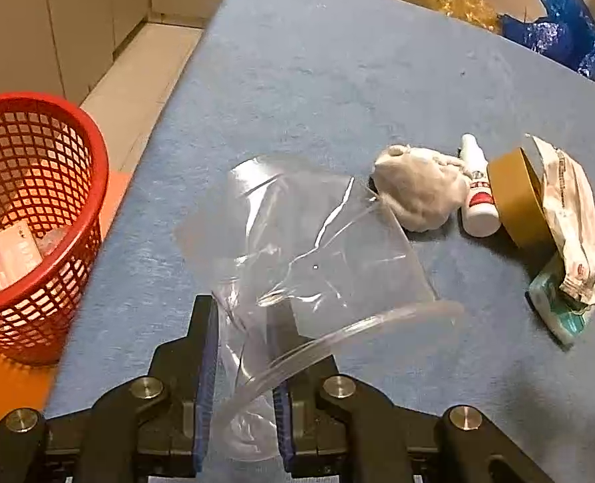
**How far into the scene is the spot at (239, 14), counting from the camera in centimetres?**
40.0 centimeters

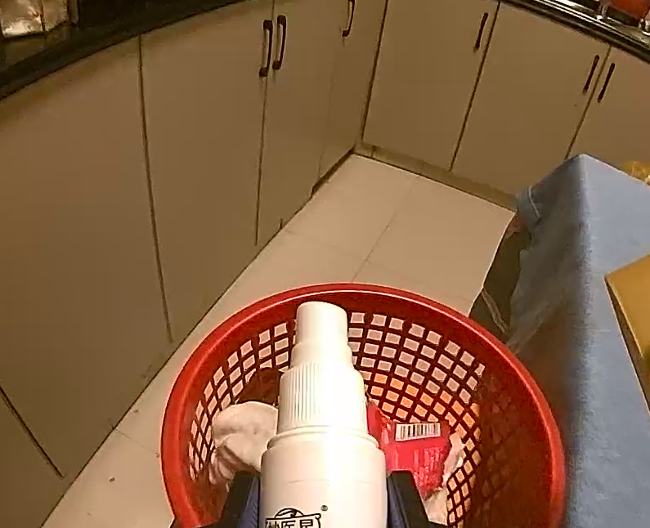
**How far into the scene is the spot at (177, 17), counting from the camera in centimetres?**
67.4 centimeters

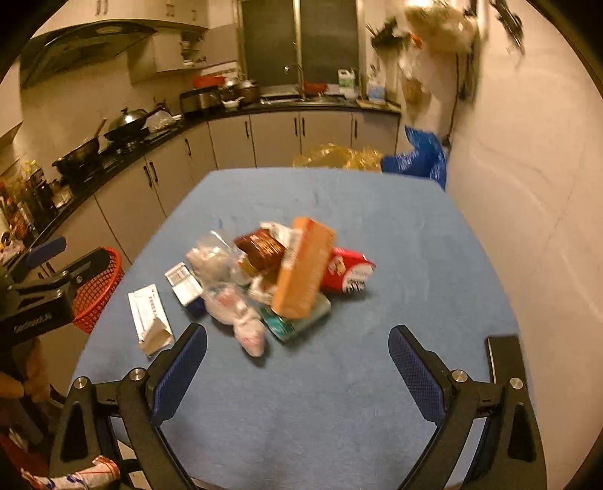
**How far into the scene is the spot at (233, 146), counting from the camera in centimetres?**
161.5 centimeters

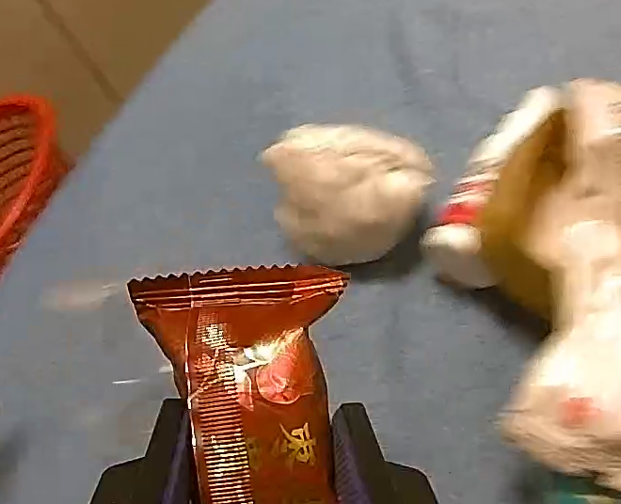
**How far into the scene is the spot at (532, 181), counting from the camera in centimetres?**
17.1 centimeters

